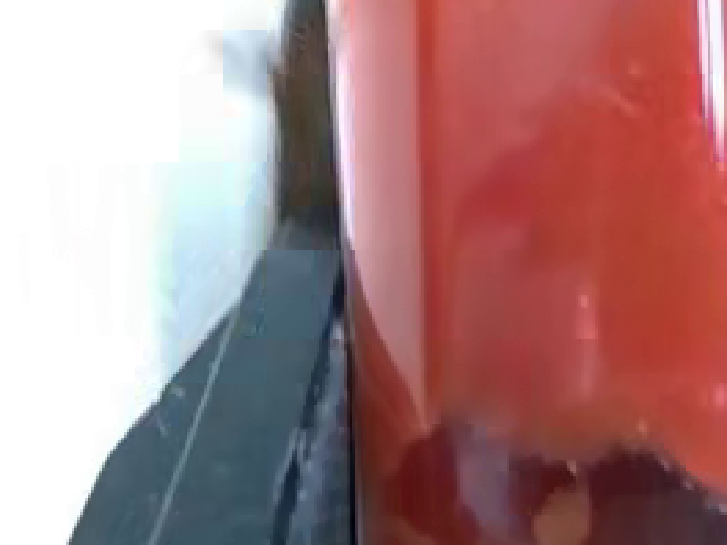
Q: What distance separates point column 428, row 196 from the camera in centimeters?
A: 6.4 cm.
Q: How distant is point column 472, row 174 from point column 579, row 243 in centimeters?
A: 0.7 cm.
Q: Camera distance of point column 472, row 174 in centimeters?
A: 6.2 cm.
Q: Estimate the distance that separates point column 386, row 199 and point column 450, row 372. Answer in centimeters.
A: 1.1 cm.
Q: Tell me how far it is between point column 549, row 306 and point column 282, row 243. Answer in centimeters.
A: 2.4 cm.
